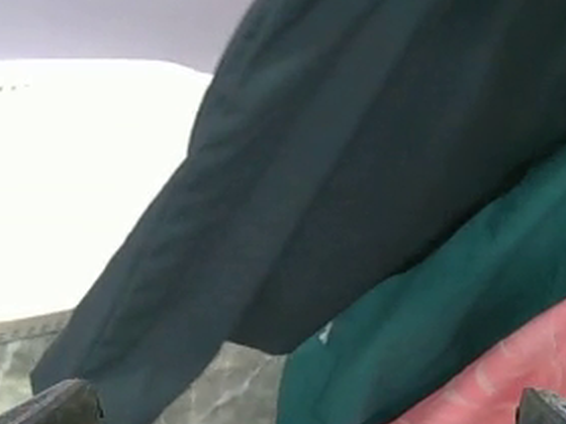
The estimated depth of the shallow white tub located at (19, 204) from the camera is 26 inches.
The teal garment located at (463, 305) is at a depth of 22 inches.
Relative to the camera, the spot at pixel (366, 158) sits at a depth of 15 inches.
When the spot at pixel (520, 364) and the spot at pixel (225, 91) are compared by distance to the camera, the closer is the spot at pixel (225, 91).
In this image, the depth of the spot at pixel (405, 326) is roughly 23 inches.
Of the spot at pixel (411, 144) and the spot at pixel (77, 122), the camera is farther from the spot at pixel (77, 122).
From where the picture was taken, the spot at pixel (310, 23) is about 12 inches away.
